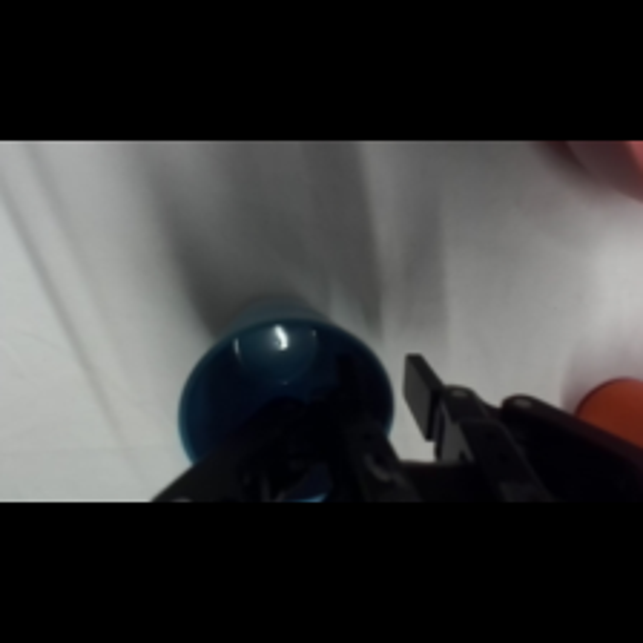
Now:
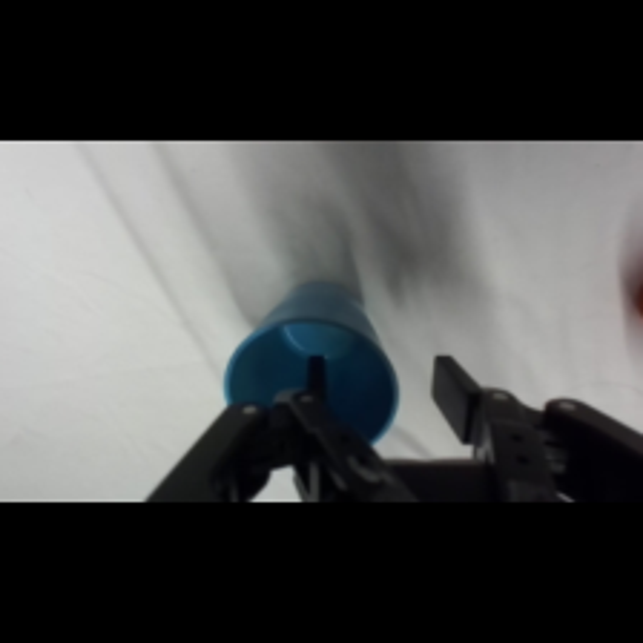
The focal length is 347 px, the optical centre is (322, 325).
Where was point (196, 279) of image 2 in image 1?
[167, 358]
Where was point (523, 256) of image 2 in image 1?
[492, 374]
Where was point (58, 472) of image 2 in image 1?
out of view
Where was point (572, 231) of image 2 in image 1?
[532, 358]
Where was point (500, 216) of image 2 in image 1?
[478, 338]
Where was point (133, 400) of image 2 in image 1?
[50, 484]
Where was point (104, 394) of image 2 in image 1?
[10, 476]
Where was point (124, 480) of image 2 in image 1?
out of view
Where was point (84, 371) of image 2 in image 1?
out of view
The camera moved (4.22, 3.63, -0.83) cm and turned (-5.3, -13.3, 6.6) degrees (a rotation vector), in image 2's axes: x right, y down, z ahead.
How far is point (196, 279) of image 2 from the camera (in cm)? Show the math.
In image 1: (167, 358)
Lens distortion: small
Without the rotation = (167, 358) rotated by (5.3, 13.3, -6.6) degrees = (259, 336)
Parallax in x = 259 - 196 = 63 px
Pixels from centre = 259 - 322 = -63 px
Depth = (focal length × move right - pixels from centre × move ahead) / parallax = (347 × 4.22 - (-63) × (-0.83)) / 63 = (1464.34 - 52.29) / 63 = 1412.05 / 63 = 22.4 cm
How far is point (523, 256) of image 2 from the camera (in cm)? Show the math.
In image 1: (492, 374)
Lens distortion: small
Without the rotation = (492, 374) rotated by (5.3, 13.3, -6.6) degrees = (609, 319)
Parallax in x = 609 - 523 = 86 px
Pixels from centre = 609 - 322 = 287 px
Depth = (focal length × move right - pixels from centre × move ahead) / parallax = (347 × 4.22 - 287 × (-0.83)) / 86 = (1464.34 - (-238.21)) / 86 = 1702.55 / 86 = 19.8 cm
